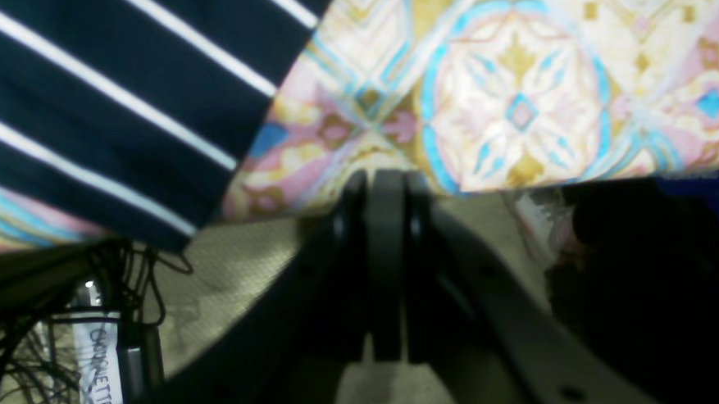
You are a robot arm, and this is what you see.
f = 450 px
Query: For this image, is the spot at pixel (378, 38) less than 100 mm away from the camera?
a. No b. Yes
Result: a
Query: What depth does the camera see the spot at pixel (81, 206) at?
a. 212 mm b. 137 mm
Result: b
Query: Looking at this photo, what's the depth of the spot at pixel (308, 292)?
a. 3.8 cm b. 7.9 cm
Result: b
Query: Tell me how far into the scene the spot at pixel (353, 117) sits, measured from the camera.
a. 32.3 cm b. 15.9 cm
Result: b
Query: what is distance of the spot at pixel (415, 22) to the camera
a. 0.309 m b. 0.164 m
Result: b
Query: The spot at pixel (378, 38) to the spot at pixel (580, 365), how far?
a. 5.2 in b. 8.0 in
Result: a
